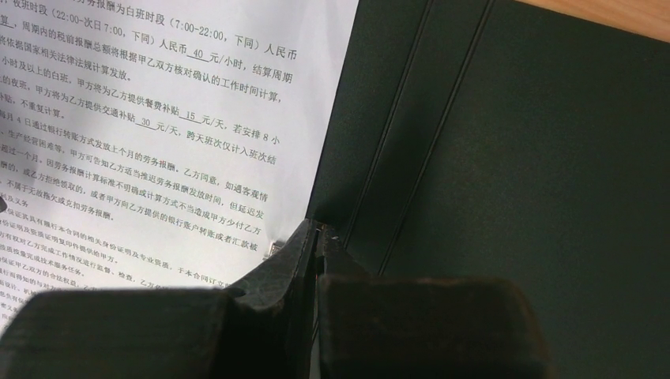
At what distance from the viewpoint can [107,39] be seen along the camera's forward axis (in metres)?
0.14

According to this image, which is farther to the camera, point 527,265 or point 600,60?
point 527,265

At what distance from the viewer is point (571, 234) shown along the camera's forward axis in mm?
137

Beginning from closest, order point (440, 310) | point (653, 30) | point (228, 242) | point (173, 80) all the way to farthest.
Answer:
point (440, 310) → point (653, 30) → point (173, 80) → point (228, 242)

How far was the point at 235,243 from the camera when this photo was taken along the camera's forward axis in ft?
0.54

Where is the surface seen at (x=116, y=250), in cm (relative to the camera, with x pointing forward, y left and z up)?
(17.8, 11.4, -3.3)

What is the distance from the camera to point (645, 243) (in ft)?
0.43

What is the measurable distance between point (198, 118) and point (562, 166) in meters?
0.15

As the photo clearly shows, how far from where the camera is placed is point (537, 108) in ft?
0.41

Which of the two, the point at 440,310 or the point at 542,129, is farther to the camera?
the point at 542,129

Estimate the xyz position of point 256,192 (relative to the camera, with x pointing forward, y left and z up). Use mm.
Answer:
(154, 34, -2)

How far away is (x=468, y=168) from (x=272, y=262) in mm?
87

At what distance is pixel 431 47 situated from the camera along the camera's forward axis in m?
0.12

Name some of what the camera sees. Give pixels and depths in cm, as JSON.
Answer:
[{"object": "dark folder", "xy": [513, 174], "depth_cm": 13.3}, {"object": "files", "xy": [158, 118], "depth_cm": 15.0}]

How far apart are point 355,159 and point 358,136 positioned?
0.01 metres

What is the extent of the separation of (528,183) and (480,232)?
27 millimetres

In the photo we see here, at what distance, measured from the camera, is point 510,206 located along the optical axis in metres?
0.14

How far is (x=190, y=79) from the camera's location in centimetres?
14.3
